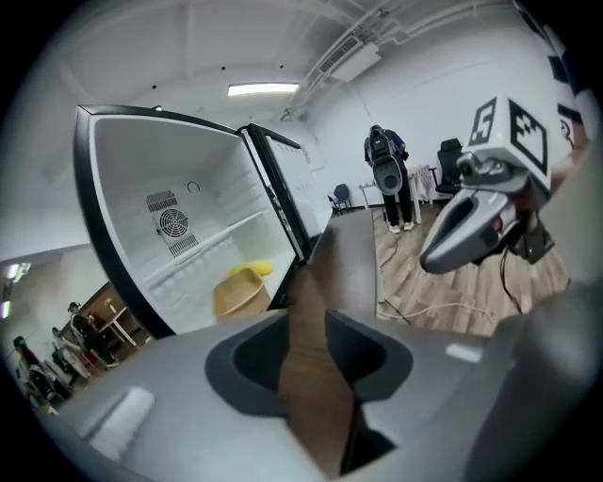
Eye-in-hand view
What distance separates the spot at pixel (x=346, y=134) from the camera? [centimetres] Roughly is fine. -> 290 centimetres.
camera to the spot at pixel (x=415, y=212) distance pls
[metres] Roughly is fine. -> 1.93 metres.
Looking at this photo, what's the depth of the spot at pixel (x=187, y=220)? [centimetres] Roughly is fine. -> 36 centimetres.
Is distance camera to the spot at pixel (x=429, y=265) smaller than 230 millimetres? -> Yes.
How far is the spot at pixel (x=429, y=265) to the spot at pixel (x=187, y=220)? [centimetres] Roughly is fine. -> 54 centimetres.
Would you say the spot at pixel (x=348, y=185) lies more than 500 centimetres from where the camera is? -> No.
